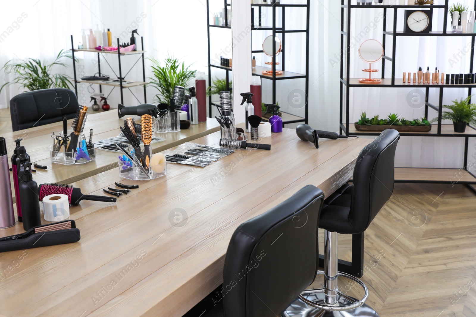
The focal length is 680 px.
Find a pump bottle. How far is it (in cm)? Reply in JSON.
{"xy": [29, 197], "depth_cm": 207.5}
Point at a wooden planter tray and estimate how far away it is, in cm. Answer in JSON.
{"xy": [394, 127], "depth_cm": 437.4}
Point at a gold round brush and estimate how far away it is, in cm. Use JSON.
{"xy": [146, 136], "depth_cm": 256.3}
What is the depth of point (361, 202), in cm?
244.5
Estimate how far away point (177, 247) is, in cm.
201.9
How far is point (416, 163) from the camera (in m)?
4.68
